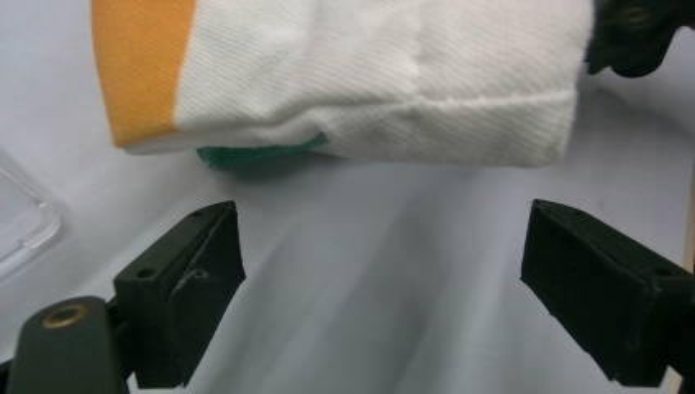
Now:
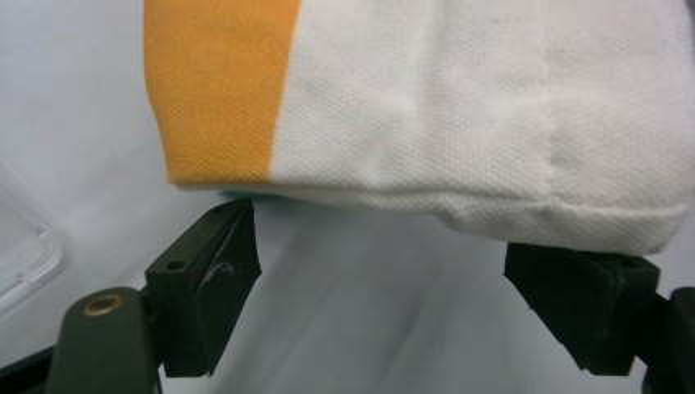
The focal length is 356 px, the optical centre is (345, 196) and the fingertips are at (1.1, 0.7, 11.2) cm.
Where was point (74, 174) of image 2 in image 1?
[69, 150]
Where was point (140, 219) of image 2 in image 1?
[134, 190]
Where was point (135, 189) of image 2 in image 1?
[129, 163]
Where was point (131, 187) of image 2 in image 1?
[125, 161]
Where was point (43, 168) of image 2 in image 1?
[39, 144]
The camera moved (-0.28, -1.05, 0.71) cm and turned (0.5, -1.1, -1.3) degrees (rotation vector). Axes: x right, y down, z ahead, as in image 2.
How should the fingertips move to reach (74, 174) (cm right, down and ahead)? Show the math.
In image 1: (69, 150)
Lens distortion: small
Without the rotation = (69, 150) rotated by (-0.5, 1.1, 1.3) degrees = (81, 148)
Parallax in y = 148 - 174 = -26 px
Pixels from centre = 148 - 196 = -48 px
Depth = (focal length * move down - pixels from centre * move ahead) / parallax = (356 * (-1.05) - (-48) * 0.71) / (-26) = (-373.8 - (-34.08)) / (-26) = -339.72 / (-26) = 13.1 cm
Right of the camera = (x - centre x) * depth / focal length = (74 - 345) * 13.1 / 356 = -10.0 cm
Down from the camera = (y - centre y) * depth / focal length = (174 - 196) * 13.1 / 356 = -0.8 cm
Offset = (right, down, depth) - fingertips = (-10.0, -0.8, 13.1) - (1.1, 0.7, 11.2) = (-11.1, -1.5, 1.9) cm
Is that point where the fingertips would close? no
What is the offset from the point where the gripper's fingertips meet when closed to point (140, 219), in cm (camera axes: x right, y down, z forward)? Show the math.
In image 1: (134, 190)
Lens distortion: small
Without the rotation = (134, 190) rotated by (-0.5, 1.1, 1.3) degrees = (143, 189)
Parallax in y = 189 - 219 = -30 px
Pixels from centre = 189 - 196 = -7 px
Depth = (focal length * move down - pixels from centre * move ahead) / parallax = (356 * (-1.05) - (-7) * 0.71) / (-30) = (-373.8 - (-4.97)) / (-30) = -368.83 / (-30) = 12.3 cm
Right of the camera = (x - centre x) * depth / focal length = (140 - 345) * 12.3 / 356 = -7.1 cm
Down from the camera = (y - centre y) * depth / focal length = (219 - 196) * 12.3 / 356 = 0.8 cm
Offset = (right, down, depth) - fingertips = (-7.1, 0.8, 12.3) - (1.1, 0.7, 11.2) = (-8.2, 0.1, 1.1) cm
Is that point where the fingertips would close? no
